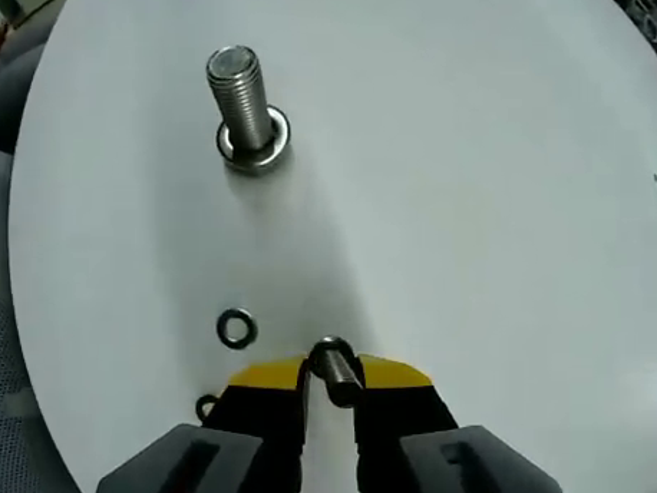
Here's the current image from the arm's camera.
the depth at the white table located at (484, 168) (cm)? Just the number. 15.4
What's the camera depth reading for the point at (102, 149) (cm)? Just the number. 14.1
How distant is the threaded steel stud located at (240, 99) from the point at (102, 149) (cm)? Just the number. 11.8
Could you estimate how far the loose washer located at (235, 327) is from the camera (cm)? Just the number. 13.1
